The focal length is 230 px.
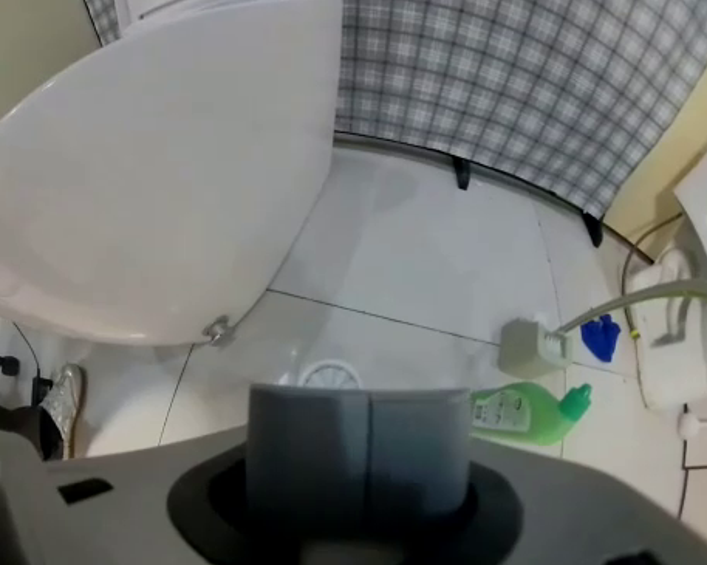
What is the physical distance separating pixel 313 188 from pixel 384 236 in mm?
190

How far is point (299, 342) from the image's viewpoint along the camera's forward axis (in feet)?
1.303

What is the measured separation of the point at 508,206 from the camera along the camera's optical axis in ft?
2.098

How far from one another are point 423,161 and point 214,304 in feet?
2.330

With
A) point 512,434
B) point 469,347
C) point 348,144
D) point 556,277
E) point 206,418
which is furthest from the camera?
point 348,144

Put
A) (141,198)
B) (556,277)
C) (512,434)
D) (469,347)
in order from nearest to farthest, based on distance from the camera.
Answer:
(141,198)
(512,434)
(469,347)
(556,277)

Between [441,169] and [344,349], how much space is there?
0.628 m

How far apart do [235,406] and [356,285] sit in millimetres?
314

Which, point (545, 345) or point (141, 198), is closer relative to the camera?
point (141, 198)

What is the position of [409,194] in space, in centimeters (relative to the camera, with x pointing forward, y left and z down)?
(61.1, -15.0, -23.8)

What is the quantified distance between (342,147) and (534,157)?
576mm

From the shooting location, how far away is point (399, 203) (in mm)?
589

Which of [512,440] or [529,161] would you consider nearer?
[512,440]

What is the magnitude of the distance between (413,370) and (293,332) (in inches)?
8.93

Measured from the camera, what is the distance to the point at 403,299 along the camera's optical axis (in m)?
0.455

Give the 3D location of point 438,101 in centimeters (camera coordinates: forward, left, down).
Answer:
(52.5, -22.4, -47.6)

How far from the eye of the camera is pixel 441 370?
0.392 m

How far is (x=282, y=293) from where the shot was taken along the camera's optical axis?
0.442 m

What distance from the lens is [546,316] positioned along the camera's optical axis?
1.533 ft

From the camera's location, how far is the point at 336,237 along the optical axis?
517 mm

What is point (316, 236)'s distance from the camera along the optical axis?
0.516 m

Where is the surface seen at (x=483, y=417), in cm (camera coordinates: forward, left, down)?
(30.9, -20.8, 20.7)

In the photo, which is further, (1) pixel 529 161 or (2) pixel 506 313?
(1) pixel 529 161
